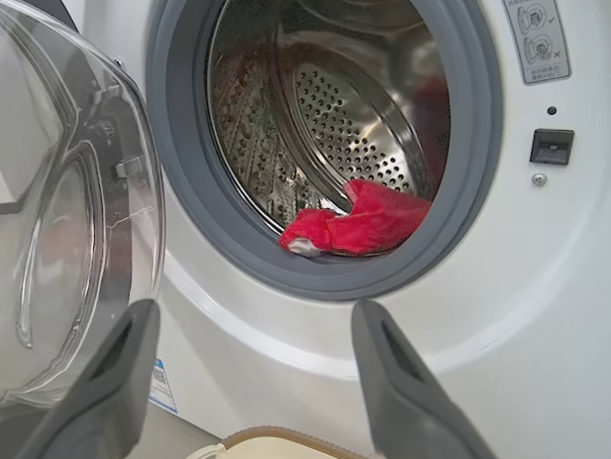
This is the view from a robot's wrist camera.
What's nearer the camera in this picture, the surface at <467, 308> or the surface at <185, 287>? The surface at <467, 308>
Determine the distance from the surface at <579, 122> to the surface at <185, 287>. 40.3cm
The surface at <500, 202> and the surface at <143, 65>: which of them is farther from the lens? The surface at <143, 65>
